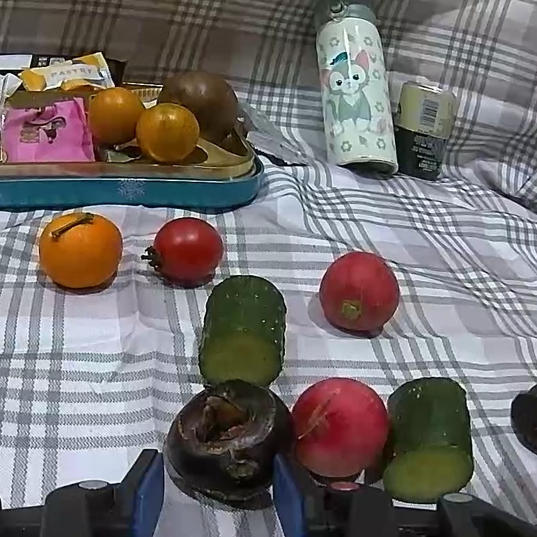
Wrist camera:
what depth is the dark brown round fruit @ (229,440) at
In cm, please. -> 17.0 centimetres
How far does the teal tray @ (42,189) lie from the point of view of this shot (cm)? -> 29.1 centimetres
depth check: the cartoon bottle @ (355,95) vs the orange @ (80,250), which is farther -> the cartoon bottle
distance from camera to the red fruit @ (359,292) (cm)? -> 24.5 centimetres
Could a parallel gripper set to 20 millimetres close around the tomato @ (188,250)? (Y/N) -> N
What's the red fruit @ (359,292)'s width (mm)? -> 41 millimetres
